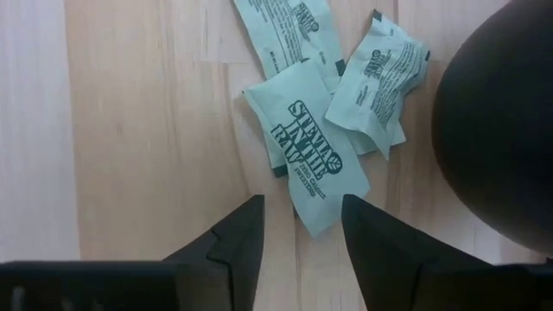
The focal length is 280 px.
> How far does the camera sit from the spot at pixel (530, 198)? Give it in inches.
3.3
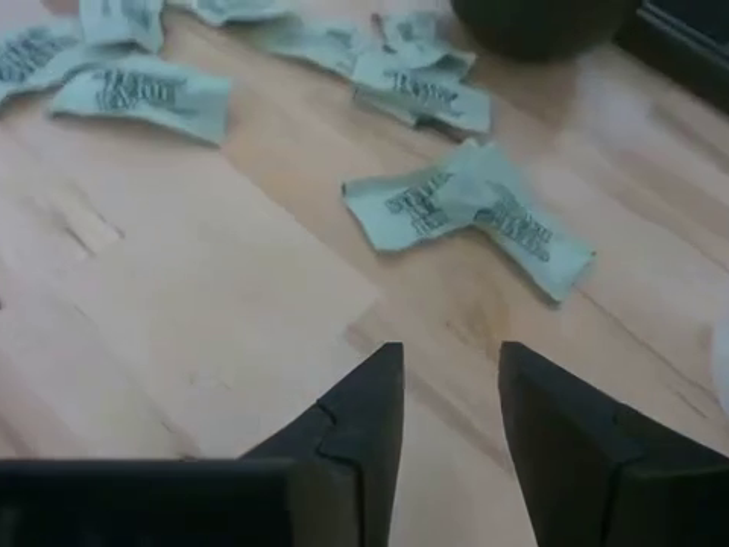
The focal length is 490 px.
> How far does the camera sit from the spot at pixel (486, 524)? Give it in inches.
5.1
